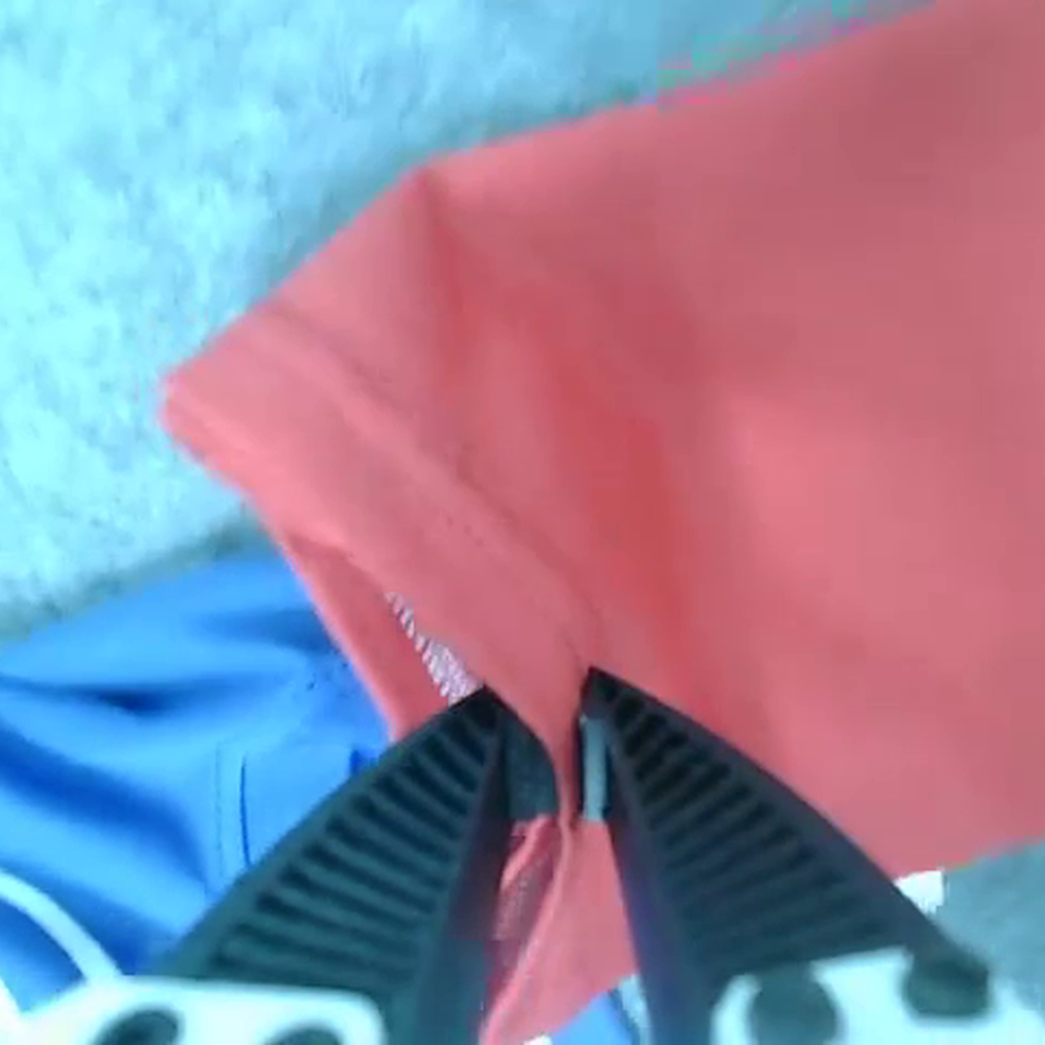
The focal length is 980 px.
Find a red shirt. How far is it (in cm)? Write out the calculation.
Pixel: (906, 436)
Edge pixels: (699, 92), (969, 858)
Apparent span = sqrt((969 - 699)^2 + (858 - 92)^2) = 812 px
Actual span ≈ 13.7 cm
Depth = focal length * actual span / apparent span = 980 * 13.7 / 812 = 16.5 cm
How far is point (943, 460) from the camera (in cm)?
15.9
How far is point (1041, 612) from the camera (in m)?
0.165
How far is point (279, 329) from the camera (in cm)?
14.1
